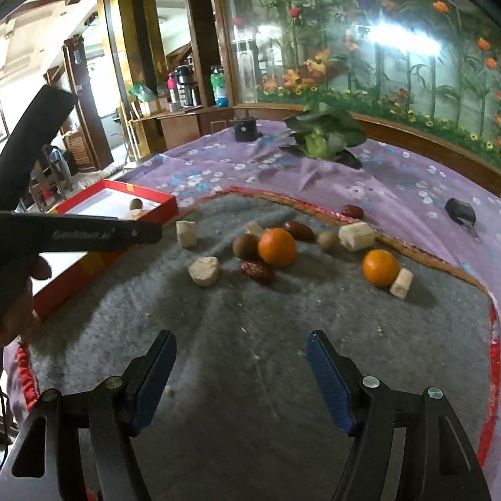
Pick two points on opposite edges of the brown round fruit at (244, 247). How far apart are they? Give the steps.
Physical span ≈ 2.3 cm
Edge pixels: (232, 247), (257, 247)
Span in pixels = 257 − 232 = 25 px
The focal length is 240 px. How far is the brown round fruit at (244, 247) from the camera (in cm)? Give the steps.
Depth = focal length × physical span / span in pixels = 240 × 2.3 / 25 = 22.1 cm
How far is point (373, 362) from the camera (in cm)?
14.4
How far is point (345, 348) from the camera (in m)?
0.16
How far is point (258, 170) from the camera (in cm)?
38.0
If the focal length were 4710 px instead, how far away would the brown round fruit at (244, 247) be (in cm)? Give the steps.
Depth = focal length × physical span / span in pixels = 4710 × 2.3 / 25 = 433.3 cm
